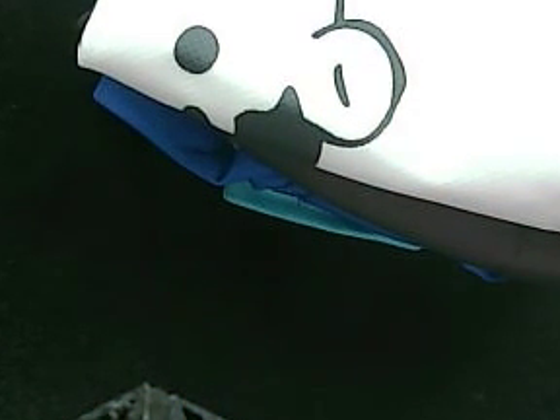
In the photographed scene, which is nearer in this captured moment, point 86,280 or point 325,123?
point 325,123

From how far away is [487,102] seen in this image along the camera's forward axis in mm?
210

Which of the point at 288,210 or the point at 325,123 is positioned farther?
the point at 288,210

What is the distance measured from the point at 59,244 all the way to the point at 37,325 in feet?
0.085

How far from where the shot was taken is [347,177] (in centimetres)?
21.6

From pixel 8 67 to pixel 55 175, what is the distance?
0.034 m

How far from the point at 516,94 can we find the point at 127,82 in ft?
0.293

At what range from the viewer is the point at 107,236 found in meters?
0.266

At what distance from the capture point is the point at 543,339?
304 mm

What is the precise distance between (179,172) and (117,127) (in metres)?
0.023

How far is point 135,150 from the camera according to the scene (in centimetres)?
26.7

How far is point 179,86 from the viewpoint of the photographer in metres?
0.205

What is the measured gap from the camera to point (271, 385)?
11.04 inches

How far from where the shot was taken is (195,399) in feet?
0.897

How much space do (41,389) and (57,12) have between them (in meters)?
0.113

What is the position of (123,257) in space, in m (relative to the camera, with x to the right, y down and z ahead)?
(-0.048, 0.014, 0.267)

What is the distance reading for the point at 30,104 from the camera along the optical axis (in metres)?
0.260

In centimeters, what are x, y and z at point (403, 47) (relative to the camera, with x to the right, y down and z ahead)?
(2.8, -3.7, 20.9)

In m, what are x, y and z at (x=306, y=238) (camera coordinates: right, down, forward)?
(0.008, 0.009, 0.281)

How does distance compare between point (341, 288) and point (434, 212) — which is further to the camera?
point (341, 288)
